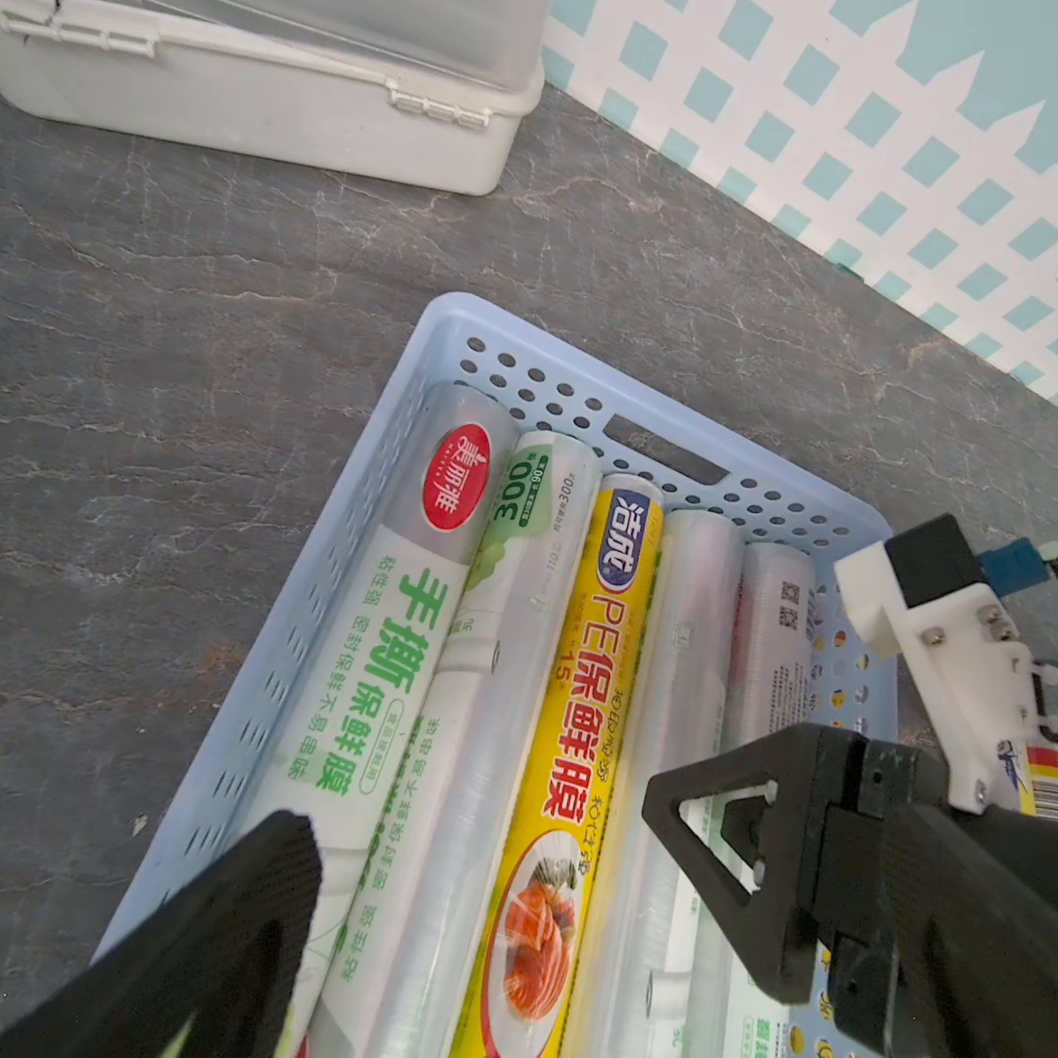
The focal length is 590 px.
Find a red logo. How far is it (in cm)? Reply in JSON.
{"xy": [457, 479], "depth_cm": 26.2}
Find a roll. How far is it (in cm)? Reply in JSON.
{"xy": [392, 997], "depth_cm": 19.3}
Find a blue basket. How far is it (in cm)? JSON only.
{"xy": [474, 346], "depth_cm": 26.8}
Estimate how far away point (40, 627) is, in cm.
22.5
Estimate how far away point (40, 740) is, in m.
0.214
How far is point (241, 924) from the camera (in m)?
0.081
